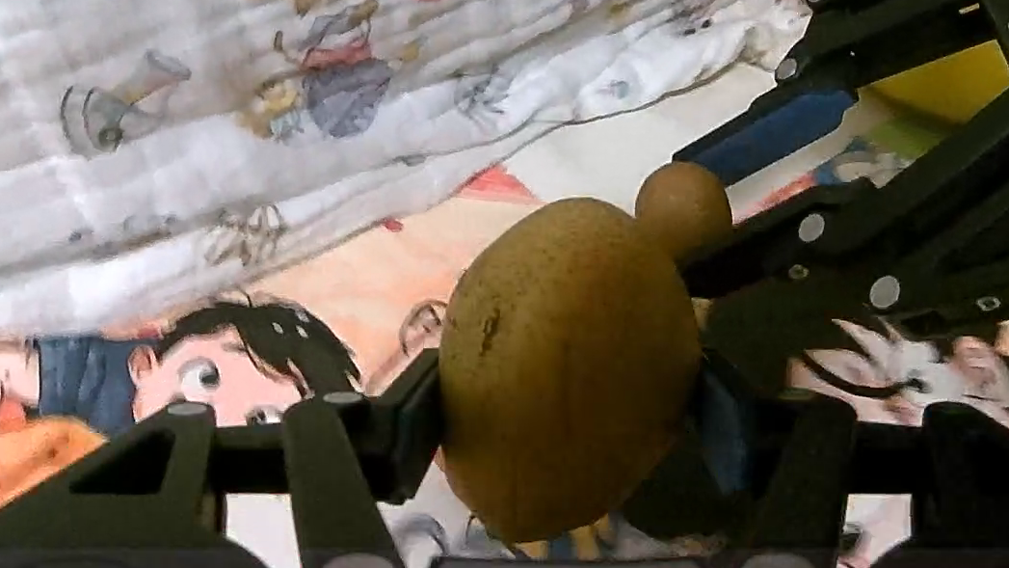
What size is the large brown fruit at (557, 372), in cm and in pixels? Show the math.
True size ≈ 6.3 cm
Opposite edges: (450, 480), (670, 260)
Size in the image = √((670 − 450)² + (480 − 260)²) = 311 px
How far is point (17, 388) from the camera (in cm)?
18.5
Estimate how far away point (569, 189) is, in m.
0.317
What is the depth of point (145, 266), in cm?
21.9
